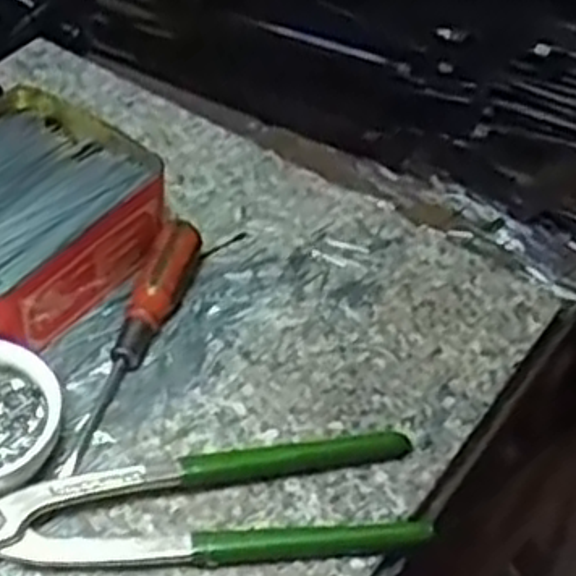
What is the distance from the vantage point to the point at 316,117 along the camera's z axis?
2.194 feet

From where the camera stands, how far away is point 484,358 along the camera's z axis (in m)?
0.49

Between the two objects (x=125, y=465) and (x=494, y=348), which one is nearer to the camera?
(x=125, y=465)

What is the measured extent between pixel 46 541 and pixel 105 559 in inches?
0.98

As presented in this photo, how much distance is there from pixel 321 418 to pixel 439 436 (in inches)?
2.11

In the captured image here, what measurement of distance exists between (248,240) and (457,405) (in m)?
0.14

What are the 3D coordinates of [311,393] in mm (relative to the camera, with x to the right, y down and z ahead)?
(11, 49, 466)

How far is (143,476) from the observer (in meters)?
0.41

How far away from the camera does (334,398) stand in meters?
0.47

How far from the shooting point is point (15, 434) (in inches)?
16.37

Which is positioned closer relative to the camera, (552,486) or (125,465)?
(125,465)

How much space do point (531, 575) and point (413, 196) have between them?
1.563 feet

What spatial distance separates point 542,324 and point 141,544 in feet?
0.76

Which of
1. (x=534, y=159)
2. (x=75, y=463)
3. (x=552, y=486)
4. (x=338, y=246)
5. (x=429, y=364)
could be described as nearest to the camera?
(x=75, y=463)

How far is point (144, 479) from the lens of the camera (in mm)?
405

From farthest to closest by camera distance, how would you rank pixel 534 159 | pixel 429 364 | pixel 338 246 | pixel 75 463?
1. pixel 534 159
2. pixel 338 246
3. pixel 429 364
4. pixel 75 463

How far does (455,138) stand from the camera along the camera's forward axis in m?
0.62

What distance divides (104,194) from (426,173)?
21.7cm

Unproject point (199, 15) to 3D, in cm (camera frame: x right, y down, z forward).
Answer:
(-6.0, -18.2, 71.2)

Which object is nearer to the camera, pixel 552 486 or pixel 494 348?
pixel 494 348

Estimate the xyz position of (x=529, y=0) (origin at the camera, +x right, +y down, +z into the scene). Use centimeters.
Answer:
(14.2, -16.6, 63.1)

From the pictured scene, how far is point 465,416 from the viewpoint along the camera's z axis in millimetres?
464

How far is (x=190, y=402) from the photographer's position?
45.5 cm
